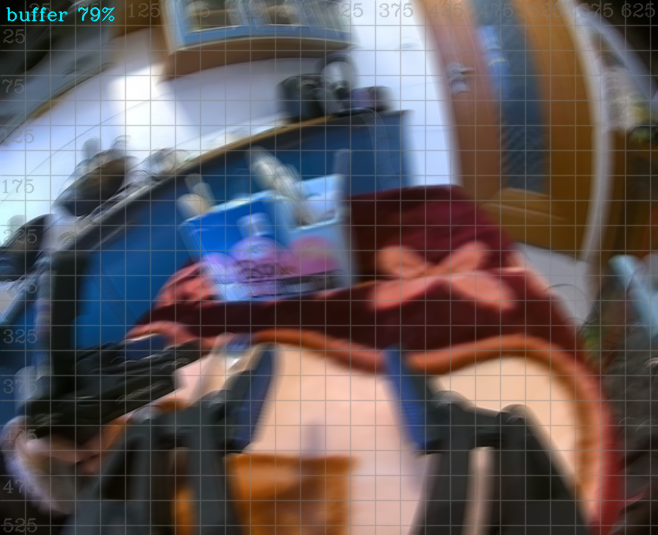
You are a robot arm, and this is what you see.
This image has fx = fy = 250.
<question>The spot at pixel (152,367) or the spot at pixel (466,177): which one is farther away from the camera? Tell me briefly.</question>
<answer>The spot at pixel (466,177) is the farther one.</answer>
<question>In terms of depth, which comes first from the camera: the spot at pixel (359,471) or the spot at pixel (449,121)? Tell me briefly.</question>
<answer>It's the spot at pixel (359,471).</answer>
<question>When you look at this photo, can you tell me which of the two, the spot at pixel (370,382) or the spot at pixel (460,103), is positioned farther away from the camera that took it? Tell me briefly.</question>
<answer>It would be the spot at pixel (460,103).</answer>
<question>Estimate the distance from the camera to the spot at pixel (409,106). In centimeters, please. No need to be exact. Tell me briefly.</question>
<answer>115 cm from the camera.</answer>
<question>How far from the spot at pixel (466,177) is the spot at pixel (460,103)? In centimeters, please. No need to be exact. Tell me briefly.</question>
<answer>My estimate is 43 cm.</answer>
